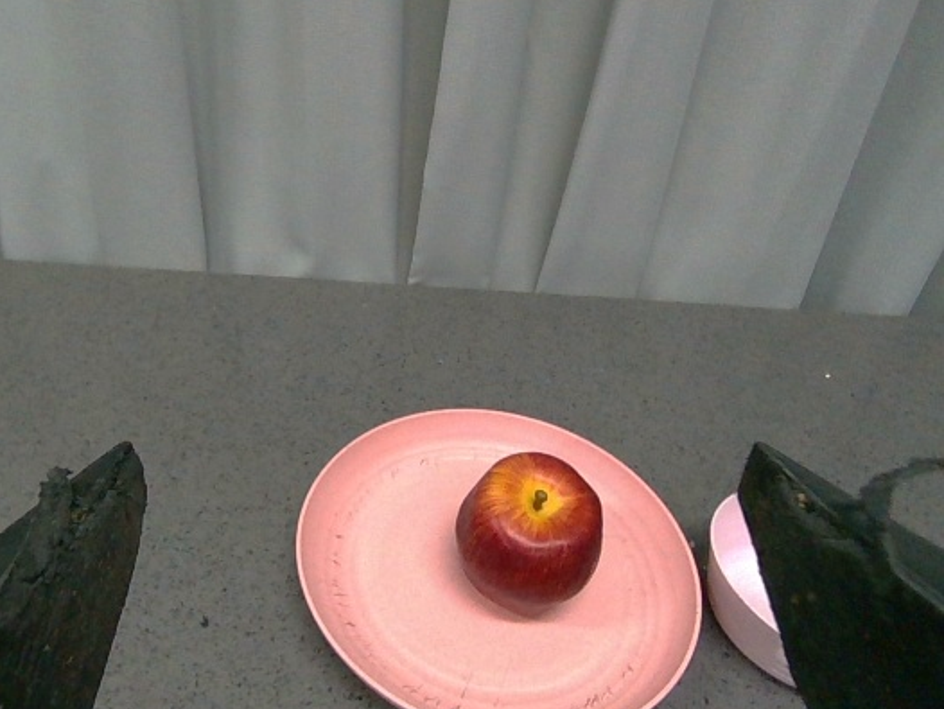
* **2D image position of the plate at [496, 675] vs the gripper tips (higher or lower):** lower
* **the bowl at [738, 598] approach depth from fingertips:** 0.172 metres
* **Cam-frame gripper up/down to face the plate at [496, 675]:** down
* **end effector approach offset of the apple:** 0.188 metres
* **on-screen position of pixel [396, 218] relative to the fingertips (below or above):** above
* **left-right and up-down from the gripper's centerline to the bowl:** right by 0.182 metres, then down by 0.236 metres
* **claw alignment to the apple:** right by 0.071 metres, then down by 0.201 metres
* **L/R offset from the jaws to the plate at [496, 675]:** right by 0.056 metres
